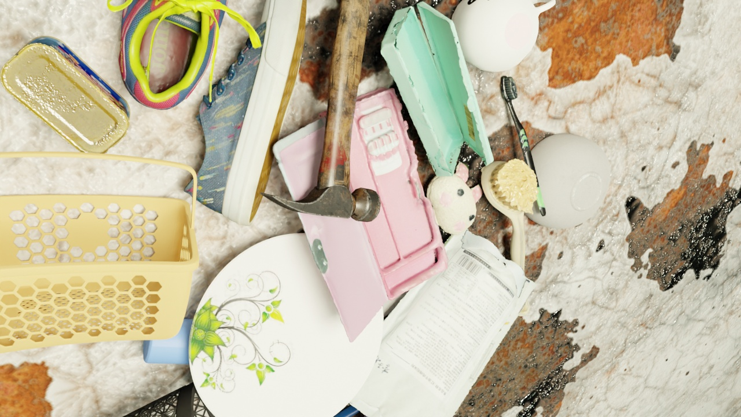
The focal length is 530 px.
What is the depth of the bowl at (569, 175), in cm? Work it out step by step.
Opposite edges: (568, 133), (568, 228)
Actual size across the line of sight ≈ 12.8 cm
Size in the image = 228 − 133 = 95 px
Distance = focal length × actual size / size in the image = 530 × 12.8 / 95 = 71.4 cm
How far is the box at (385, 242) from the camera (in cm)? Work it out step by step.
Opposite edges: (321, 116), (392, 298)
Actual size across the line of sight ≈ 21.5 cm
Size in the image = √((392 − 321)² + (298 − 116)²) = 195 px
Distance = focal length × actual size / size in the image = 530 × 21.5 / 195 = 58.4 cm
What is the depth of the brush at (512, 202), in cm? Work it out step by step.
Opposite edges: (483, 167), (524, 268)
Actual size across the line of sight ≈ 14.9 cm
Size in the image = √((524 − 483)² + (268 − 167)²) = 109 px
Distance = focal length × actual size / size in the image = 530 × 14.9 / 109 = 72.4 cm
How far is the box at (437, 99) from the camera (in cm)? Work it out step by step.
Opposite edges: (402, 8), (453, 173)
Actual size across the line of sight ≈ 18.2 cm
Size in the image = √((453 − 402)² + (173 − 8)²) = 173 px
Distance = focal length × actual size / size in the image = 530 × 18.2 / 173 = 55.8 cm
